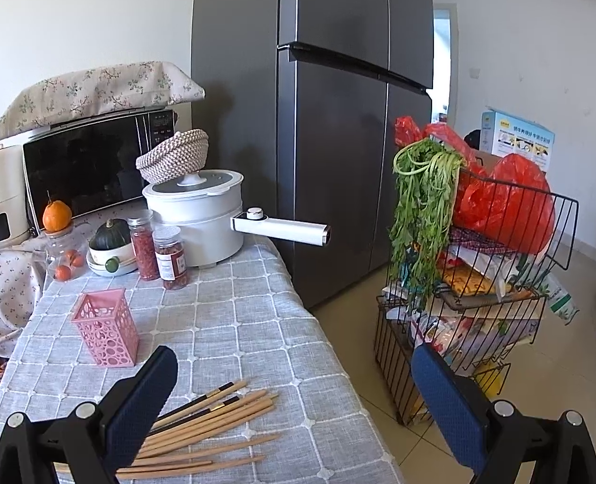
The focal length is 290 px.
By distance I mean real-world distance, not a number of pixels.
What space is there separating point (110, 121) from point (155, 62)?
202 millimetres

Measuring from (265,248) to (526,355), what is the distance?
0.951 meters

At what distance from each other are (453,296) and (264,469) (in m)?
0.350

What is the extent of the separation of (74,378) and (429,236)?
0.578m

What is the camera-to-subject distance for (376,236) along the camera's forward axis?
110.0 centimetres

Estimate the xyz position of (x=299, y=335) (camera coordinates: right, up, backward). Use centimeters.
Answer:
(0.3, -14.9, -44.8)

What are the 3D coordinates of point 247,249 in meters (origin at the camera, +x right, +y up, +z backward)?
(-0.125, -0.018, -0.709)

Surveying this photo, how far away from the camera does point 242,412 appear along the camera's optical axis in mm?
308

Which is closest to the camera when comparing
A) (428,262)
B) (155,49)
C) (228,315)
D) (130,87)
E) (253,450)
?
(253,450)

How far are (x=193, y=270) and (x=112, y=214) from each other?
1.120 ft

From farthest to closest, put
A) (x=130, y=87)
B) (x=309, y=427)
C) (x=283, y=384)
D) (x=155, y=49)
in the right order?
(x=155, y=49) → (x=130, y=87) → (x=283, y=384) → (x=309, y=427)

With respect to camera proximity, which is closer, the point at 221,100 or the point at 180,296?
the point at 180,296

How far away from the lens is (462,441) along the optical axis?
0.060m

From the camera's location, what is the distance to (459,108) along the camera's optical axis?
227.0 cm

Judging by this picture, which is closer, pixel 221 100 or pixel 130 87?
pixel 130 87

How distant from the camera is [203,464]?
0.238 meters

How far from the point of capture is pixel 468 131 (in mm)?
2270

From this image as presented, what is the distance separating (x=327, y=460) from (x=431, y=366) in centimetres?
25.0

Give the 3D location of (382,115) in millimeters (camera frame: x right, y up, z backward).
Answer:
(284, 431, -891)

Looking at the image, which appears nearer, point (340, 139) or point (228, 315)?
point (228, 315)

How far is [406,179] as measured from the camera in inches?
15.24

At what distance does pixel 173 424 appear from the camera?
0.283 metres

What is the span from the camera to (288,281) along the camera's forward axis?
23.31 inches
